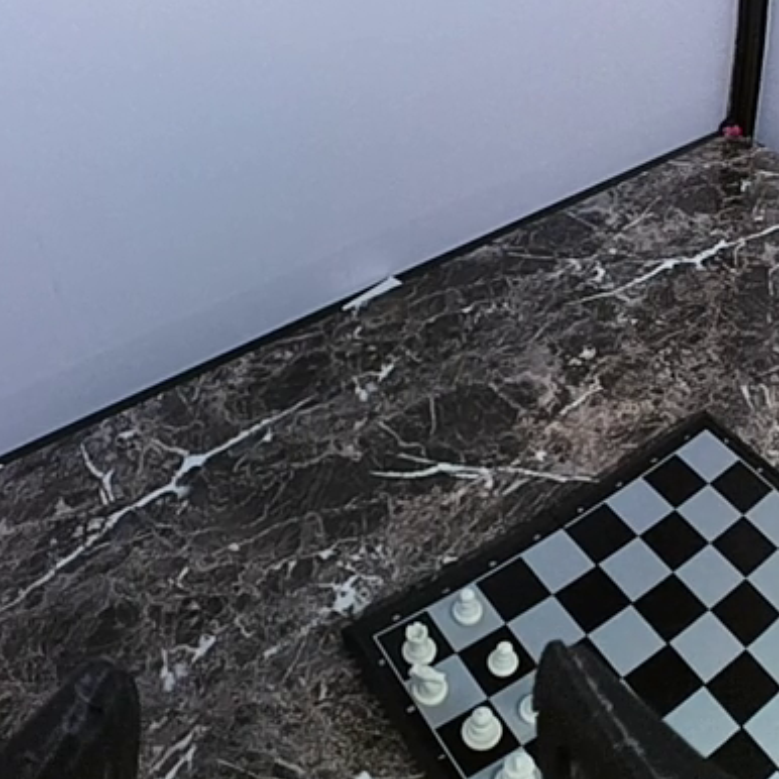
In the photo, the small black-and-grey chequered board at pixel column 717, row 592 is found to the right of the gripper.
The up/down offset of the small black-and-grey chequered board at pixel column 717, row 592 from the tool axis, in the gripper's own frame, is 179 millimeters down.
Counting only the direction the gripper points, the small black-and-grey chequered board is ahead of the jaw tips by 172 millimeters.
